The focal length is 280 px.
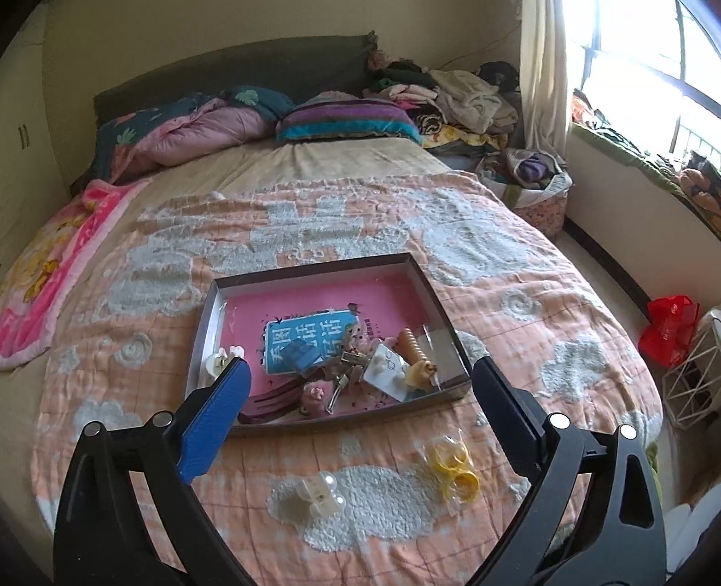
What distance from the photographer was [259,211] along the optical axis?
0.585m

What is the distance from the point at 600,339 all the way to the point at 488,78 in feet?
6.411

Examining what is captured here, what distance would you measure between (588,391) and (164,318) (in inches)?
24.55

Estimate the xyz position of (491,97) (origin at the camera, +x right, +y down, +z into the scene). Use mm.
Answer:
(824, -1219, 1327)

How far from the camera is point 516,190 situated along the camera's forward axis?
1.246 metres

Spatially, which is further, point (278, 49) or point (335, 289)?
point (278, 49)

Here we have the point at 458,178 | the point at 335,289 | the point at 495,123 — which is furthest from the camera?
the point at 495,123

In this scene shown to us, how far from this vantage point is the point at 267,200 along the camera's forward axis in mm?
619

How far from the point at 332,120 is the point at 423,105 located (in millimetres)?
687

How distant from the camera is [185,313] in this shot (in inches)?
14.58

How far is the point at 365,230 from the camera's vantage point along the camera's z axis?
0.533 metres

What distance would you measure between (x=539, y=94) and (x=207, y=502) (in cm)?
212.1

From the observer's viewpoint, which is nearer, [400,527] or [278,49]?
[400,527]

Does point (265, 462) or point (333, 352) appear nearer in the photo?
point (265, 462)

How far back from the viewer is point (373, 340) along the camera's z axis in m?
0.314

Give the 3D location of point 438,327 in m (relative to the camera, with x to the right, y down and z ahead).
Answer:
(0.093, 0.041, 0.329)

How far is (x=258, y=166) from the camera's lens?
0.842 metres

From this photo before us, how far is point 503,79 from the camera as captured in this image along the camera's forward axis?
135.6cm

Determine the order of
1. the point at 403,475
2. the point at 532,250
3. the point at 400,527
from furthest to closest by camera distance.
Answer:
the point at 532,250 > the point at 403,475 > the point at 400,527

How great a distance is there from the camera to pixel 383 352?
0.273 metres

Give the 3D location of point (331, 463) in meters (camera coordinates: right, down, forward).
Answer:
(-0.028, 0.167, 0.241)

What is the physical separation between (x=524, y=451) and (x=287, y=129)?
48.22 inches

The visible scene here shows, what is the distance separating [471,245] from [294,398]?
0.412 meters
